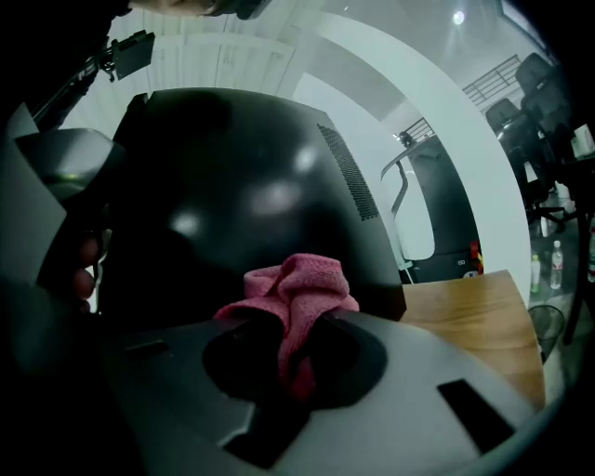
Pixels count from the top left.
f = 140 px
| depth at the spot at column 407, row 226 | 95.0 cm |
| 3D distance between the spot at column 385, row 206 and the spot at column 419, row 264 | 62.5 cm |
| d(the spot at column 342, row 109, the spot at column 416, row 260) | 242.6 cm |
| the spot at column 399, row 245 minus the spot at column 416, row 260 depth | 17.2 cm |
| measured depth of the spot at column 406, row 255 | 102.3 cm |
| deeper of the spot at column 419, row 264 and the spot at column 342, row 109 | the spot at column 342, row 109 |
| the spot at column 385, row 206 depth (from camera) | 123.5 cm |
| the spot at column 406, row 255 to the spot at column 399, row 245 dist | 10.7 cm |
